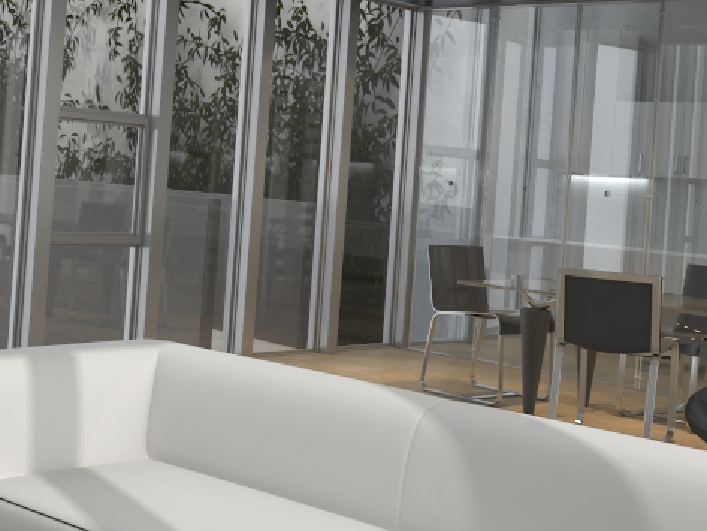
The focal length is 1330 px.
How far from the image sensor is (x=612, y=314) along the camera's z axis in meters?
7.03

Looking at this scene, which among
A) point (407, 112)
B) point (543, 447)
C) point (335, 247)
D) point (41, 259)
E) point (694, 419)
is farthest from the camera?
point (407, 112)

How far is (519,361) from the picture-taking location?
9958 millimetres

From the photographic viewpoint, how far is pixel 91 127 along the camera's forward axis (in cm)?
811

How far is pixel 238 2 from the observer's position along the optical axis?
8989 mm

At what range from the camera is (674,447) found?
3.32 meters

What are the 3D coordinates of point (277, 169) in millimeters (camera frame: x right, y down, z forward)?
(-546, -685, 9460)

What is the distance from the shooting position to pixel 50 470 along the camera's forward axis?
157 inches

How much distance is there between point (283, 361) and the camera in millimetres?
9354

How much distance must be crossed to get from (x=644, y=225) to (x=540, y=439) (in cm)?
606

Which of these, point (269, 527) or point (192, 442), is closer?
point (269, 527)

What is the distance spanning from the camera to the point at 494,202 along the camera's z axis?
1004cm

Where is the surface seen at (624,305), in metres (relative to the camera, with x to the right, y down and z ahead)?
(1.39, 0.20, 7.00)

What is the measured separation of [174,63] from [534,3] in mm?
2915

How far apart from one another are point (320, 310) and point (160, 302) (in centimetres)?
159

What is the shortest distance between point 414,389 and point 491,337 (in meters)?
1.67

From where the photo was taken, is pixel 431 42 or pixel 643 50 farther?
pixel 431 42

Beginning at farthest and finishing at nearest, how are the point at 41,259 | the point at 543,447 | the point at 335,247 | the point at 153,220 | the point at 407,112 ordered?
the point at 407,112 → the point at 335,247 → the point at 153,220 → the point at 41,259 → the point at 543,447

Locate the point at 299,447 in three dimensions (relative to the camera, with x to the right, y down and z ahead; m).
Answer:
(-0.16, 0.52, 3.88)

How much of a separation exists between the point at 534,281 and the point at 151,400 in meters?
4.55

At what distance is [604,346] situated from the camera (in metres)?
7.09

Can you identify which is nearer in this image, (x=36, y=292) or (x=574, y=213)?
(x=36, y=292)

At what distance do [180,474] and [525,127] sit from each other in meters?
6.36
